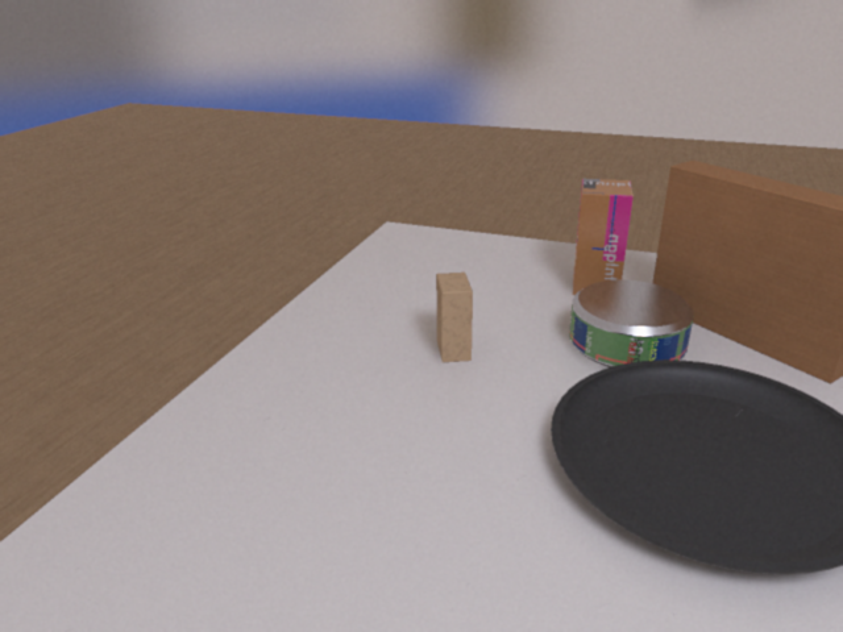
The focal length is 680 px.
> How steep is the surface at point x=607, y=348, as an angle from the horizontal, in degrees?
90
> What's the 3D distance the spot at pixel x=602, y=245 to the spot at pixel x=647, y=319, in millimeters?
107
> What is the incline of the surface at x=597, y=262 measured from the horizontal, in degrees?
90
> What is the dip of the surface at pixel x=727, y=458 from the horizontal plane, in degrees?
0
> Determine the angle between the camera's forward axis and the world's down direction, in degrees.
62
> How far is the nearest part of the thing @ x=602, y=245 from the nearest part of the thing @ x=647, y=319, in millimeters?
34
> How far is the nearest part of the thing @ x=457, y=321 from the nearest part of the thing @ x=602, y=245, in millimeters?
121
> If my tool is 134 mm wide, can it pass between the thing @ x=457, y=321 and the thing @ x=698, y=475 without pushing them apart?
no
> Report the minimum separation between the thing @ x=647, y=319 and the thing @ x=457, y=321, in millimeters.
76
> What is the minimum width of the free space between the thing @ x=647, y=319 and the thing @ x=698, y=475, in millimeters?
6
